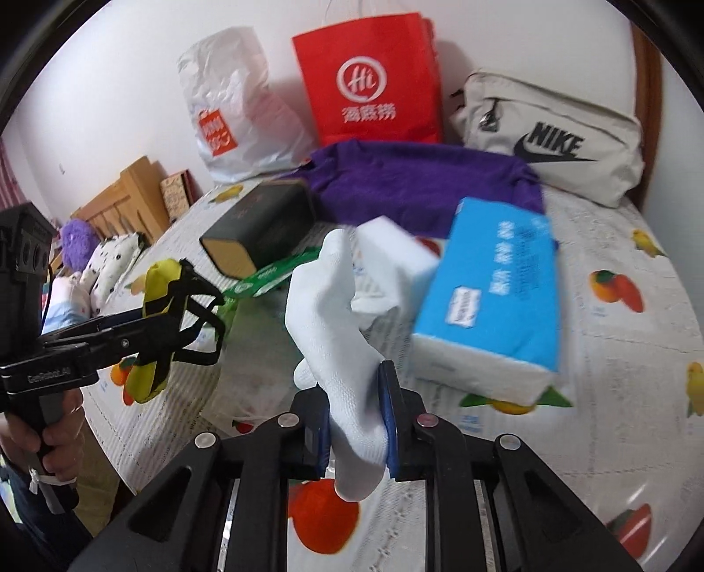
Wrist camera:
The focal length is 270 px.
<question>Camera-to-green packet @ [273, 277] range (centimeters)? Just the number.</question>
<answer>22.0</answer>
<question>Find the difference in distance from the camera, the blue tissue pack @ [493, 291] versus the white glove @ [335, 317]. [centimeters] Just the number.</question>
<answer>4.1</answer>
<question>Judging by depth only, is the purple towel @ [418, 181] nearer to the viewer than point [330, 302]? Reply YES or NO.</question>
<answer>NO</answer>
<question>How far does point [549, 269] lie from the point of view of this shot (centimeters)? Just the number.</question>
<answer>15.2</answer>
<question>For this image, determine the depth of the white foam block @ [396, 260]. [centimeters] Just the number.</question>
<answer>19.2</answer>
